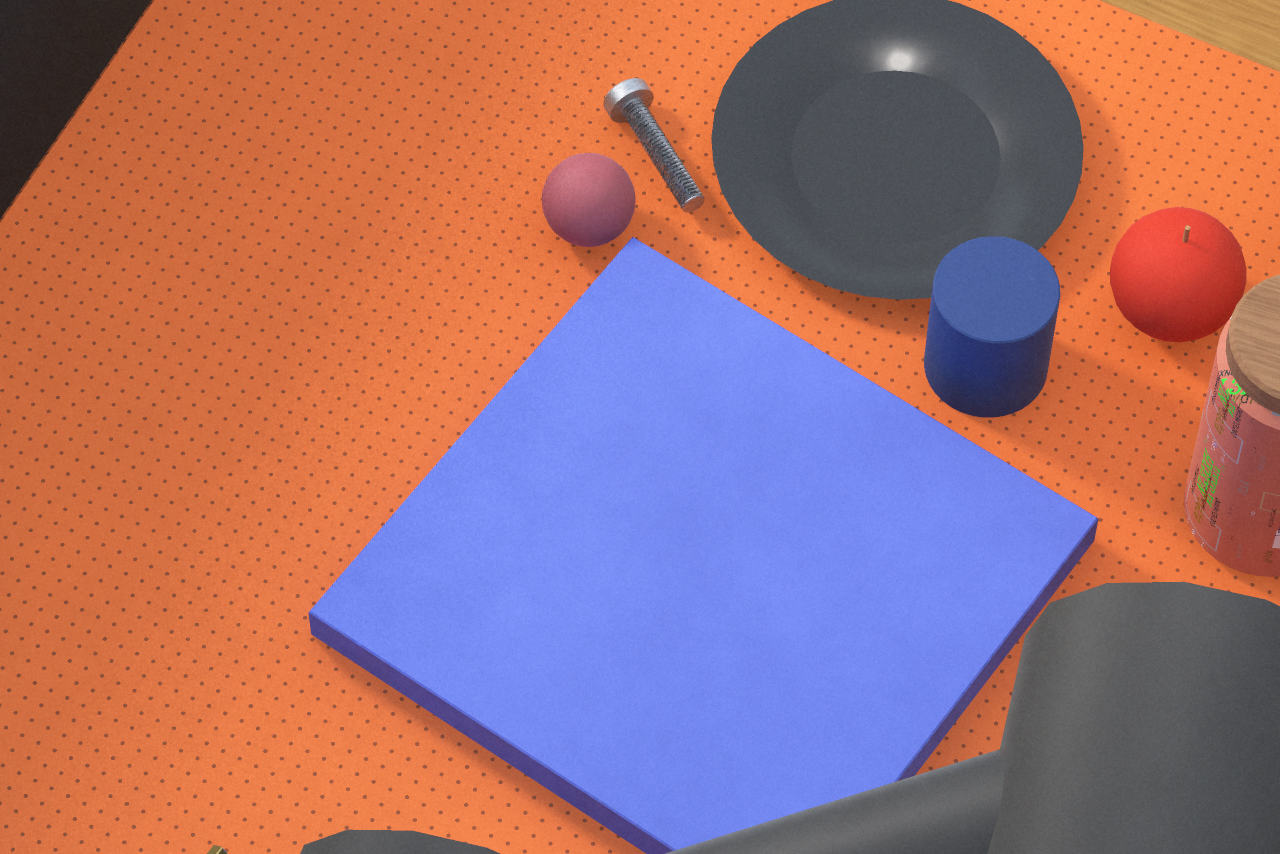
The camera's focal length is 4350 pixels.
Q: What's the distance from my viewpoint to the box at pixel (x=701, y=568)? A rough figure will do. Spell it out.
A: One hundred eighty-nine centimetres.
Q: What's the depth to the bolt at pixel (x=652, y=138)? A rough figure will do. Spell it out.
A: Two hundred one centimetres.
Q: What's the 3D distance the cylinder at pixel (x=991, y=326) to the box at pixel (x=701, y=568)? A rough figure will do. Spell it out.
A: Seventeen centimetres.
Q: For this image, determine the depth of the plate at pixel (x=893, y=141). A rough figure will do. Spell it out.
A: Two hundred two centimetres.
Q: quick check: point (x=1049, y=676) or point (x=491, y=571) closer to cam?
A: Point (x=1049, y=676).
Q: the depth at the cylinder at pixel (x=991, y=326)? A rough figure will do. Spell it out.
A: One hundred ninety centimetres.
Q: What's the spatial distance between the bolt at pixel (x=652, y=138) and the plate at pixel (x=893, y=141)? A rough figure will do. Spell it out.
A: Eleven centimetres.
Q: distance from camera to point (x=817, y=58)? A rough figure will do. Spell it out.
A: Two hundred four centimetres.
